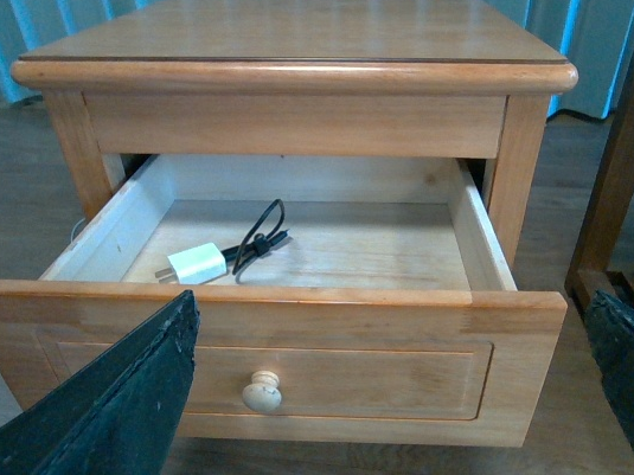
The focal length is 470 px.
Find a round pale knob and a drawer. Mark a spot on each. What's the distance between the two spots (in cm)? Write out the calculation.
Round pale knob: at (262, 397), depth: about 29.7 cm
Drawer: at (398, 335), depth: about 29.2 cm
Offset in the image plane: about 9.5 cm
Depth offset = 29.7 - 29.2 = 0.5 cm
Straight-line distance = sqrt(offset in the image plane^2 + depth offset^2) = sqrt(9.5^2 + 0.5^2) = 9.5 cm
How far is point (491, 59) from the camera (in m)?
0.387
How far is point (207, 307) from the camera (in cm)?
28.4
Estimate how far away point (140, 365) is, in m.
0.078
